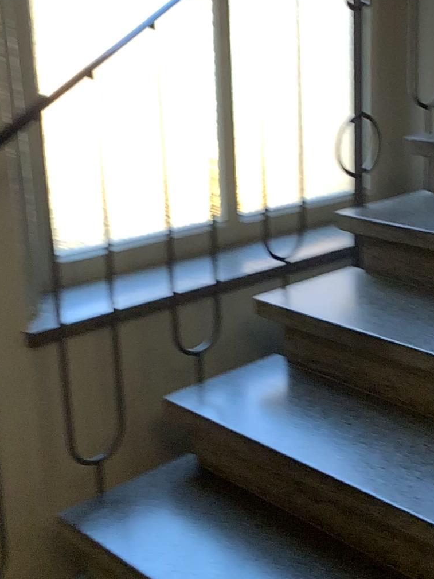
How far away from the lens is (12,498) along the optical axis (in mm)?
2296

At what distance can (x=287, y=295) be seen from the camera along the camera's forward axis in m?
2.27

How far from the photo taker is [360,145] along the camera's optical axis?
9.65 ft

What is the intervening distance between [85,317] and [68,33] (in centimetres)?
77

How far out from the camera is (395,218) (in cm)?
237

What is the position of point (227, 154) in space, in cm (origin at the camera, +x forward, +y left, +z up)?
(277, -3, 41)

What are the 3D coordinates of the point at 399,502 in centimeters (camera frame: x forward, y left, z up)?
(171, -34, -39)

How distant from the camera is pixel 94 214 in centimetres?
256

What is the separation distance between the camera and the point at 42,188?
2207mm

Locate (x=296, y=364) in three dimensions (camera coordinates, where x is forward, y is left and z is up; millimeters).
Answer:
(2322, -200, -189)

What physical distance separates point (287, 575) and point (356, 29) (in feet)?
6.08

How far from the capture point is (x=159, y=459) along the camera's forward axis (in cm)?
255

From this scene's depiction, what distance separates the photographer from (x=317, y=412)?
2.12 metres

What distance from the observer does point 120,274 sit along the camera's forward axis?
101 inches
